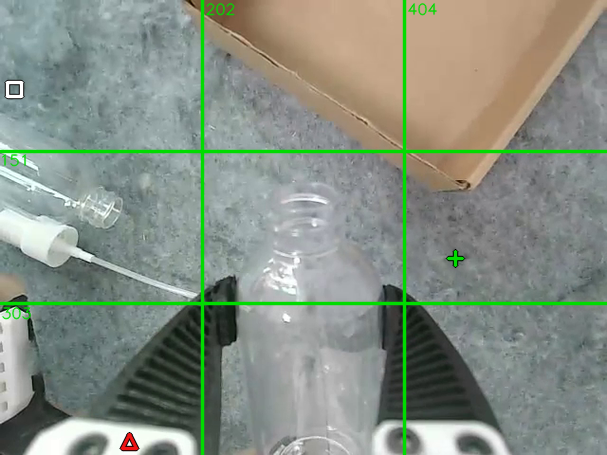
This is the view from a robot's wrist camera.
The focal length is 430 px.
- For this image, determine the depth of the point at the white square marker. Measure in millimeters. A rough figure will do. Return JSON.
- {"result_mm": 238}
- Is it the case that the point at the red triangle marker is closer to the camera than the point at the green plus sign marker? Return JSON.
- {"result": true}
